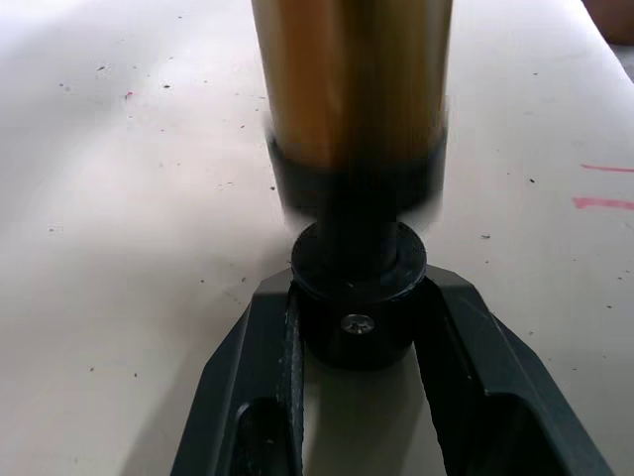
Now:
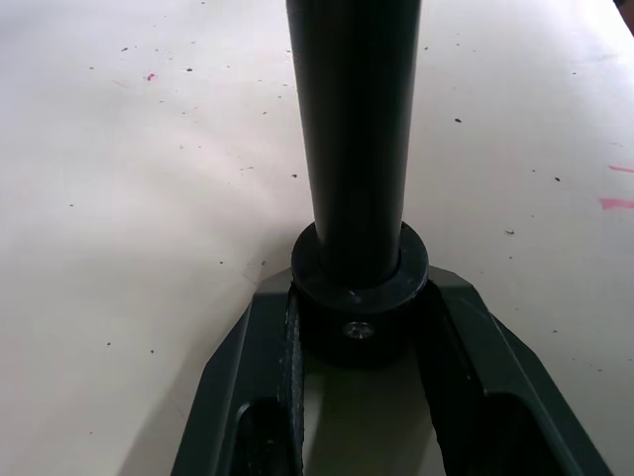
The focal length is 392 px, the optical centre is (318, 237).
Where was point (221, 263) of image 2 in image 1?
[202, 281]
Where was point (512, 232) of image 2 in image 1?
[488, 236]
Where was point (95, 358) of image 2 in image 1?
[81, 384]
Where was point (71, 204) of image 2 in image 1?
[52, 228]
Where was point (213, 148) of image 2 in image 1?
[193, 164]
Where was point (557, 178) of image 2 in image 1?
[531, 180]
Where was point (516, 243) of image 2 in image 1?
[493, 246]
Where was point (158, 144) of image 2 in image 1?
[138, 163]
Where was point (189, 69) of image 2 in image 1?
[167, 86]
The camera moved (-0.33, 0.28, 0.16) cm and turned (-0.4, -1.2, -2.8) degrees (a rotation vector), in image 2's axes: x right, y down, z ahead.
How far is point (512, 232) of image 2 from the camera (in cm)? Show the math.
In image 1: (488, 236)
Lens distortion: small
Without the rotation = (488, 236) rotated by (0.4, 1.2, 2.8) degrees = (498, 242)
Shift in x = 498 - 512 = -14 px
Pixels from centre = 498 - 318 = 180 px
Depth = (focal length * move right - pixels from centre * move ahead) / shift = (392 * (-0.33) - 180 * 0.16) / (-14) = (-129.36 - 28.8) / (-14) = -158.16 / (-14) = 11.3 cm
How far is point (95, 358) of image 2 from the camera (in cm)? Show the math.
In image 1: (81, 384)
Lens distortion: small
Without the rotation = (81, 384) rotated by (0.4, 1.2, 2.8) degrees = (86, 368)
Shift in y = 368 - 358 = 10 px
Pixels from centre = 368 - 237 = 131 px
Depth = (focal length * move down - pixels from centre * move ahead) / shift = (392 * 0.28 - 131 * 0.16) / 10 = (109.76 - 20.96) / 10 = 88.8 / 10 = 8.9 cm
